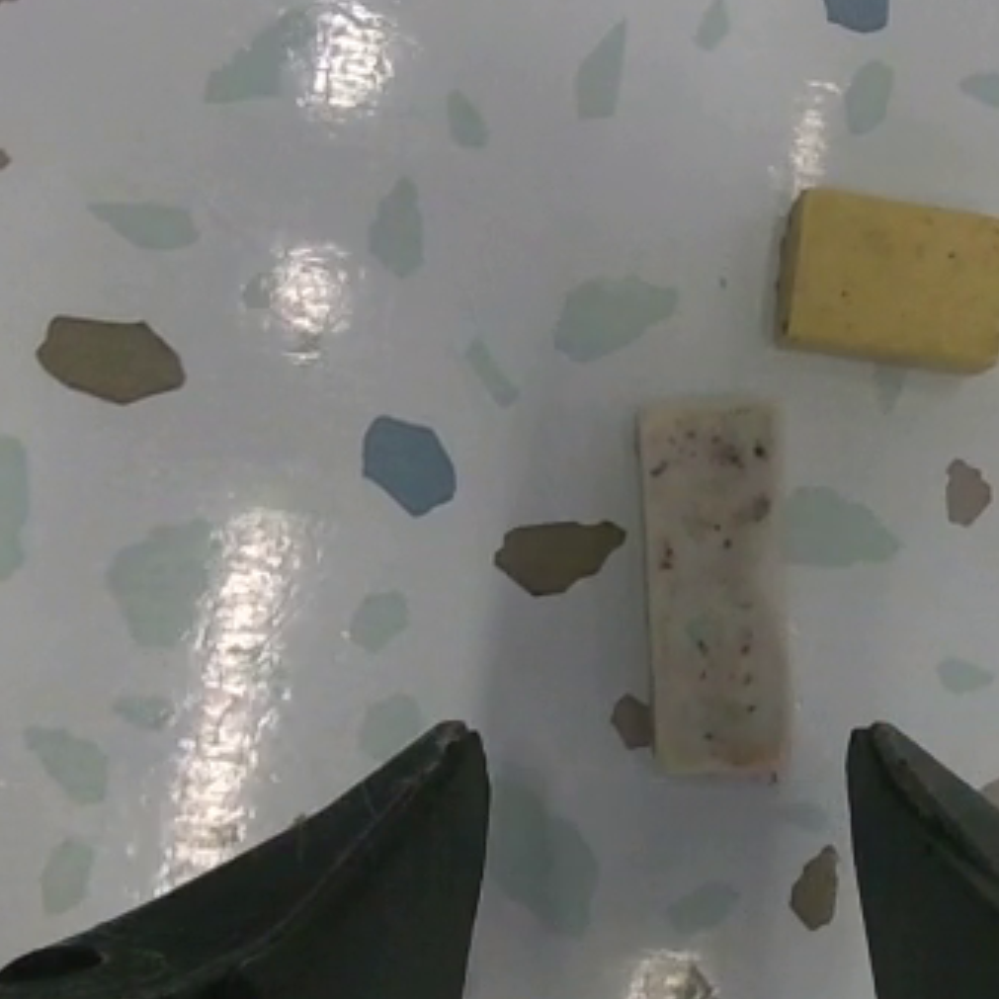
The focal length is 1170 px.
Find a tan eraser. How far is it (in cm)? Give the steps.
Position in the image: (896, 277)
Edges: (883, 359), (906, 204)
Apparent size = √((906 − 883)² + (359 − 204)²) = 157 px
True size ≈ 2.2 cm
Depth = focal length × true size ÷ apparent size = 1170 × 2.2 ÷ 157 = 16.4 cm
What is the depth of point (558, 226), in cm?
17.6
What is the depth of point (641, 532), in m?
0.180
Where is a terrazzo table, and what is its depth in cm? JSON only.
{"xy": [146, 179], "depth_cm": 16.9}
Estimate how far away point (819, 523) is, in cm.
18.2
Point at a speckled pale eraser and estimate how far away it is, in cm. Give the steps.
Position in the image: (709, 588)
Edges: (707, 402), (724, 775)
Apparent size = √((724 − 707)² + (775 − 402)²) = 373 px
True size ≈ 5.4 cm
Depth = focal length × true size ÷ apparent size = 1170 × 5.4 ÷ 373 = 16.9 cm
